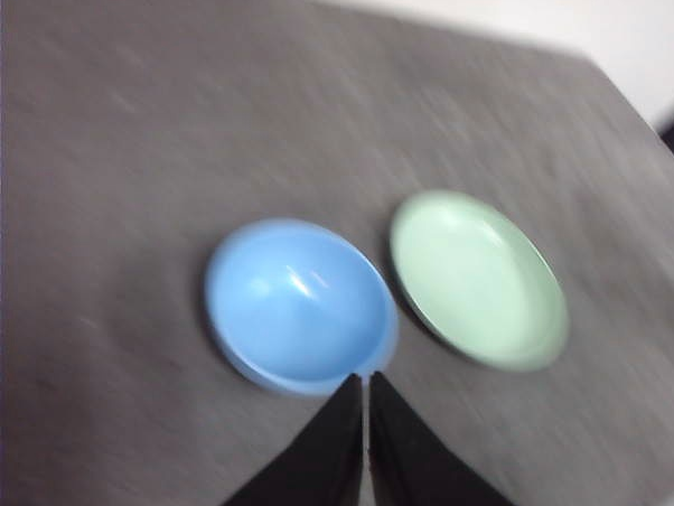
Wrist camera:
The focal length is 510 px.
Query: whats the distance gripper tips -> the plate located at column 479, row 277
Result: 42.9 cm.
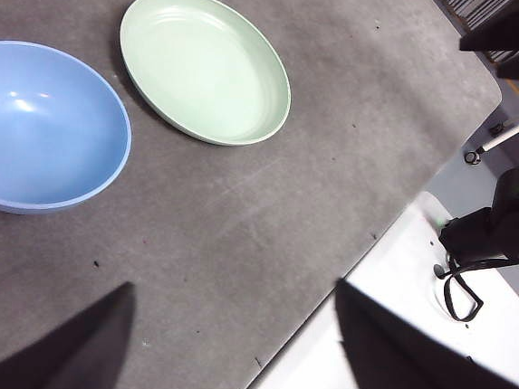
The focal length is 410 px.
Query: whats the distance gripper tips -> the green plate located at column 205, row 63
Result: 39.2 cm.
